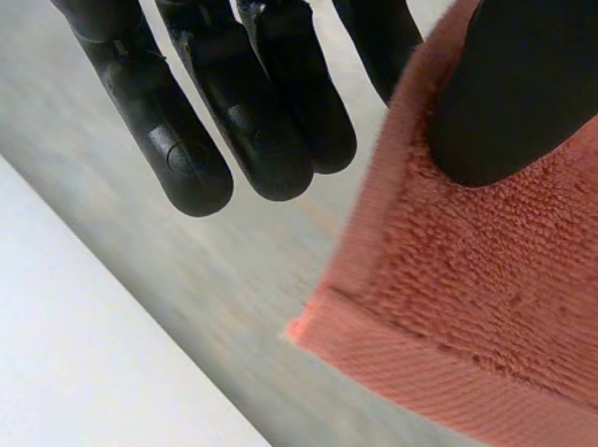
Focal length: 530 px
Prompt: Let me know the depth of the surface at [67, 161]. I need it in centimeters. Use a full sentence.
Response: In this image, the depth of the surface at [67, 161] is roughly 75.8 cm.

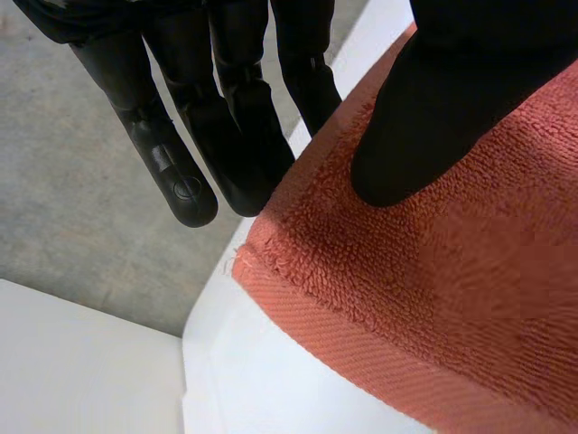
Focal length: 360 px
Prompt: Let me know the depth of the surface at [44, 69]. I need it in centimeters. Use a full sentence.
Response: In this image, the depth of the surface at [44, 69] is roughly 47.1 cm.

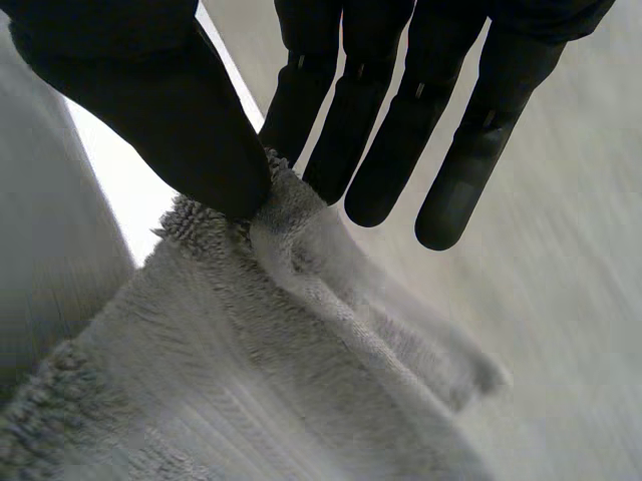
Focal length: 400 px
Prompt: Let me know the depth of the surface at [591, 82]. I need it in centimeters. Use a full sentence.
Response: In this image, the depth of the surface at [591, 82] is roughly 49.8 cm.

